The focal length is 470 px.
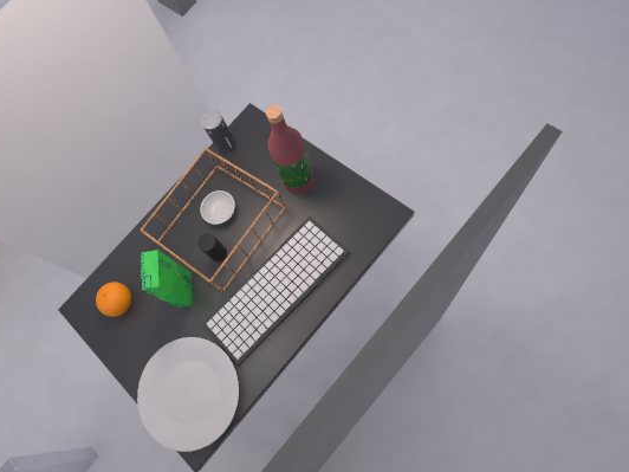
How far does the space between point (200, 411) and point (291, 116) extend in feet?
5.19

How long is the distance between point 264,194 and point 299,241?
16.1 centimetres

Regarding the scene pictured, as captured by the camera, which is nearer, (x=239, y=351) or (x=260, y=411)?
(x=239, y=351)

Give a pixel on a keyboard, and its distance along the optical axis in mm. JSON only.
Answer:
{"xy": [274, 290], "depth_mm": 1075}

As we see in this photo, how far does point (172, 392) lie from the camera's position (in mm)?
1040

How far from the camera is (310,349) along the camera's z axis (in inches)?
74.58

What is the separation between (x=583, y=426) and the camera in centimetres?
170.6

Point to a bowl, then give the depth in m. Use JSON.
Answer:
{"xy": [218, 207], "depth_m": 1.179}

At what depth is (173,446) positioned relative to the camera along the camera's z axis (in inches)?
38.76

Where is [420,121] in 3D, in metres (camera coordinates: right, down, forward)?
(0.466, -0.513, 2.169)

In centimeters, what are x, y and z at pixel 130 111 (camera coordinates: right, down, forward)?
(-56.5, -38.2, 139.1)

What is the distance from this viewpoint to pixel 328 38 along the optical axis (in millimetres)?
2395

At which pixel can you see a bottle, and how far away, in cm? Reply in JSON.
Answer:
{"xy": [289, 153], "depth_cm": 98.4}

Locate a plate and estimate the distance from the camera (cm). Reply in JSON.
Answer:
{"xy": [188, 394], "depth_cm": 103.4}

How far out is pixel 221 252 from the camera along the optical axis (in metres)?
1.10

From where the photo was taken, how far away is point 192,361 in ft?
3.47

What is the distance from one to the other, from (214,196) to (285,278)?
0.29m

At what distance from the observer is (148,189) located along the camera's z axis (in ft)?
5.50

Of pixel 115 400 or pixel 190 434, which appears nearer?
pixel 190 434

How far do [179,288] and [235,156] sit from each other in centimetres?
38.9

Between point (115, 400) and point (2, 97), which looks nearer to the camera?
point (2, 97)
